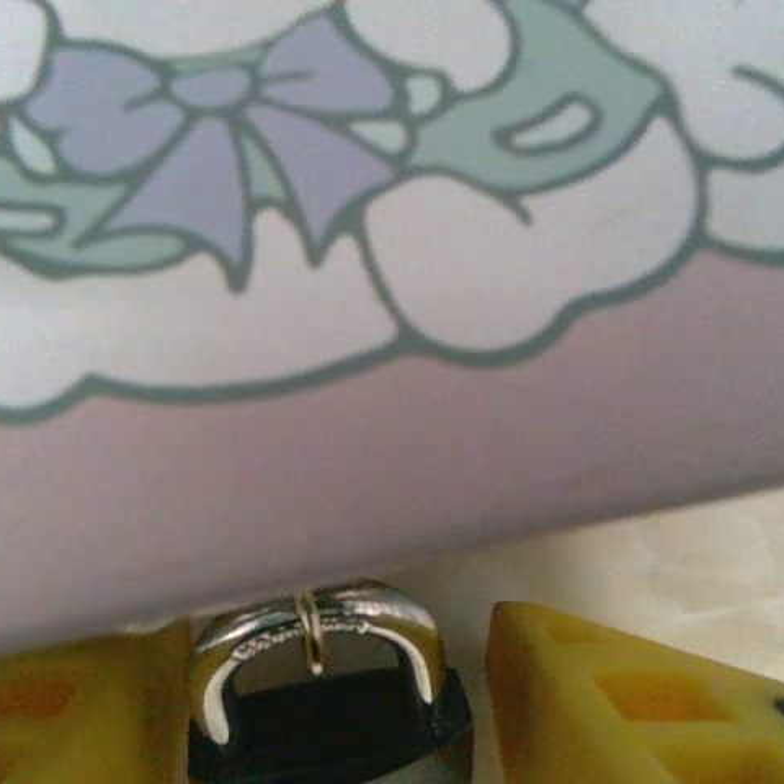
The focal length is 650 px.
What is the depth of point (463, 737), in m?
0.079
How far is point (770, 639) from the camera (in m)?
0.097
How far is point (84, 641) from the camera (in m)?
0.076
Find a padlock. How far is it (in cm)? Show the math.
Location: (391, 726)
Endpoints: (188, 682), (461, 682)
Size in the image = 461 − 188 = 273 px
Actual size ≈ 3.4 cm
Depth = focal length × actual size ÷ size in the image = 650 × 3.4 ÷ 273 = 8.1 cm
